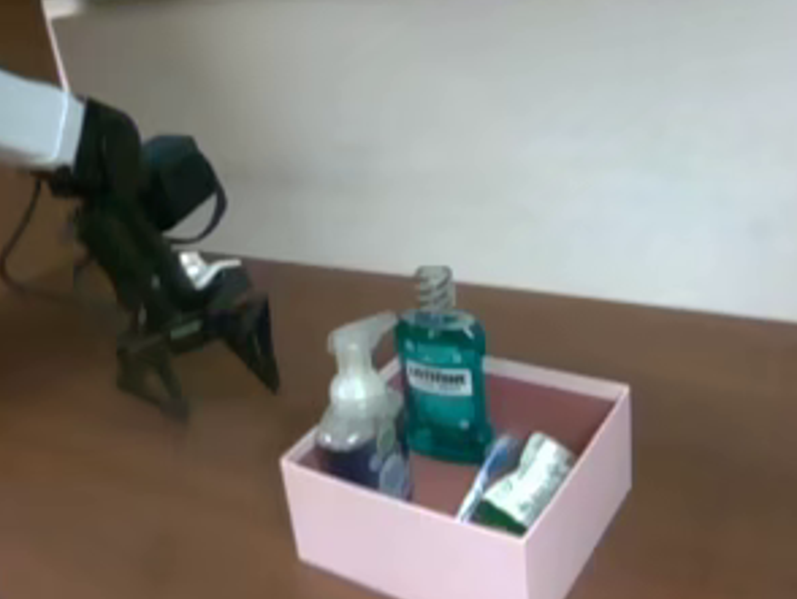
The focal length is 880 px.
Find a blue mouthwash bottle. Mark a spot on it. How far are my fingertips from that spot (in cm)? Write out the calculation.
Where the fingertips would meet: pixel (323, 553), depth ≈ 9.5 cm
Blue mouthwash bottle: pixel (437, 332), depth ≈ 70.6 cm
Ahead = object depth − fingertip depth = 70.6 − 9.5 = 61.1 cm
Right of the fingertips ≈ 9.0 cm
Down from the fingertips ≈ 4.7 cm
Distance = √(ahead² + right² + down²) = √(61.1² + 9.0² + 4.7²) = 61.9 cm
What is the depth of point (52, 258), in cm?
135.5
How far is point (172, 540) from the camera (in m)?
0.709
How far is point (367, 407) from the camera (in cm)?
64.6
